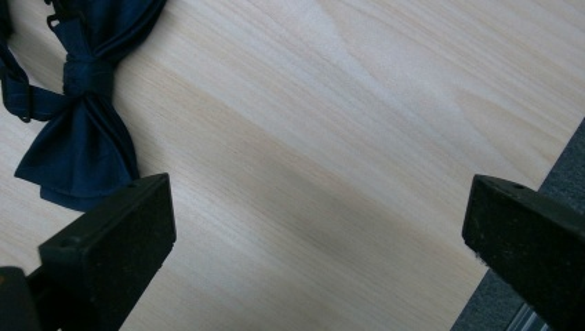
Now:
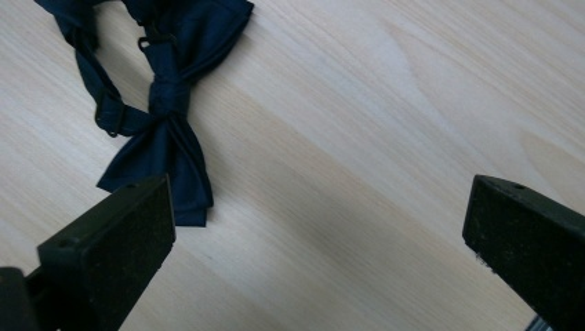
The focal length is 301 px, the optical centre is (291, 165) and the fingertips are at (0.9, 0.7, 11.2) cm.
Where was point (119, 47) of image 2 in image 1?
[36, 32]
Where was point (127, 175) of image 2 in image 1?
[48, 163]
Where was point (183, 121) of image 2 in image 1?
[104, 102]
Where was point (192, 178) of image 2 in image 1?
[116, 162]
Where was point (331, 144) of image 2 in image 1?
[263, 116]
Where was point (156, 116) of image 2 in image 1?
[70, 97]
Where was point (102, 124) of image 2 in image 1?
[12, 109]
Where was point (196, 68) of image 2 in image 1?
[111, 45]
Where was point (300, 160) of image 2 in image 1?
[232, 136]
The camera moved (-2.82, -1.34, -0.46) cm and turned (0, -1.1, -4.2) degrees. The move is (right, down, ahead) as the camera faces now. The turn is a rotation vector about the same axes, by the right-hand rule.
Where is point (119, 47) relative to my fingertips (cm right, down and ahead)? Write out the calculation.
Match in image 1: (36, 32)
Lens distortion: small
Without the rotation = (36, 32) rotated by (0, 1.1, 4.2) degrees = (56, 16)
Shift in x = 56 − 119 = -63 px
Pixels from centre = 56 − 291 = -235 px
Depth = (focal length × move right − pixels from centre × move ahead) ÷ shift = (301 × (-2.82) − (-235) × (-0.46)) ÷ (-63) = (-848.82 − 108.1) ÷ (-63) = -956.92 ÷ (-63) = 15.2 cm
Right of the camera = (x − centre x) × depth ÷ focal length = (119 − 291) × 15.2 ÷ 301 = -8.7 cm
Down from the camera = (y − centre y) × depth ÷ focal length = (47 − 165) × 15.2 ÷ 301 = -6.0 cm
Offset = (right, down, depth) − fingertips = (-8.7, -6.0, 15.2) − (0.9, 0.7, 11.2) = (-9.6, -6.7, 4.0) cm
Between the fingers? no
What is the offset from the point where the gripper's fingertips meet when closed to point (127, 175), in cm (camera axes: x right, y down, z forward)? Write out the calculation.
Match in image 1: (48, 163)
Lens distortion: small
Without the rotation = (48, 163) rotated by (0, 1.1, 4.2) degrees = (58, 146)
Shift in x = 58 − 127 = -69 px
Pixels from centre = 58 − 291 = -233 px
Depth = (focal length × move right − pixels from centre × move ahead) ÷ shift = (301 × (-2.82) − (-233) × (-0.46)) ÷ (-69) = (-848.82 − 107.18) ÷ (-69) = -956 ÷ (-69) = 13.9 cm
Right of the camera = (x − centre x) × depth ÷ focal length = (127 − 291) × 13.9 ÷ 301 = -7.6 cm
Down from the camera = (y − centre y) × depth ÷ focal length = (175 − 165) × 13.9 ÷ 301 = 0.5 cm
Offset = (right, down, depth) − fingertips = (-7.6, 0.5, 13.9) − (0.9, 0.7, 11.2) = (-8.5, -0.2, 2.7) cm
Between the fingers? no
